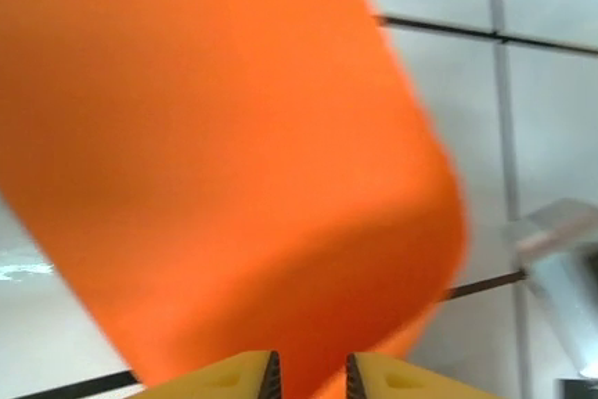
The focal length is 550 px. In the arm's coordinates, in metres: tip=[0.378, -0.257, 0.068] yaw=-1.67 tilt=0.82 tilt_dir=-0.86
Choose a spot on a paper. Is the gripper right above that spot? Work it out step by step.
Paper: pixel (184, 133)
Spot straight below the gripper: (175, 326)
Offset right in the image ≈ 0.001 m
Offset up in the image ≈ 0.050 m
Image right, in the arm's axes = (cos(yaw), sin(yaw)) = (cos(-1.67), sin(-1.67)) = (-0.099, -0.995)
Image up, in the arm's axes = (-sin(yaw), cos(yaw)) = (0.995, -0.099)
Move = offset right × image right + offset up × image up = 0.001 × (-0.099, -0.995) + 0.050 × (0.995, -0.099) = (0.050, -0.006) m
New position = tip + move = (0.378, -0.257) + (0.050, -0.006) = (0.428, -0.263) m
Length of the move = √(0.050² + (-0.006)²) = 0.050 m
Lined up (within 0.02 m)? 0.050 ≥ 0.02, so no
